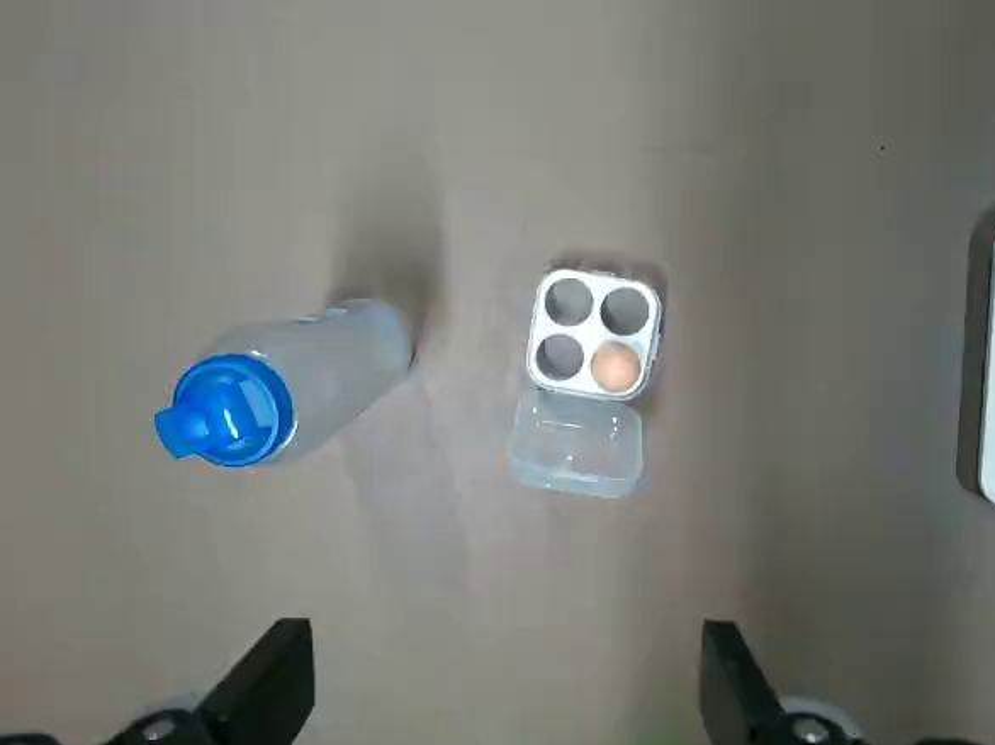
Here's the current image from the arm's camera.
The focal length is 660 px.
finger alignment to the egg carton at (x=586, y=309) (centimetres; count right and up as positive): 3.5, 8.9
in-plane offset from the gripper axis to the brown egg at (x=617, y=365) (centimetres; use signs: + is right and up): 6.0, 4.3
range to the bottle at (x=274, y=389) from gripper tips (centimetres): 26.0
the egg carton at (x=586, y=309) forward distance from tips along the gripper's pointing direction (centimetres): 42.1
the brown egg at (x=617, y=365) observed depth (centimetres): 54.2
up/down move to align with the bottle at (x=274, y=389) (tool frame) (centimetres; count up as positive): 3.9
